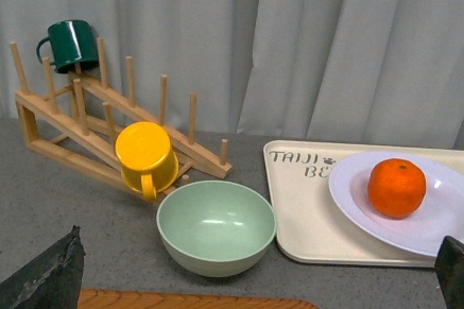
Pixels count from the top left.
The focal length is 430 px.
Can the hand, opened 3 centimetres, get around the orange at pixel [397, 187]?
No

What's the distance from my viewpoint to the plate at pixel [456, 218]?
59.3 centimetres

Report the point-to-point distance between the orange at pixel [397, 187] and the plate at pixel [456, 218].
12.8 centimetres

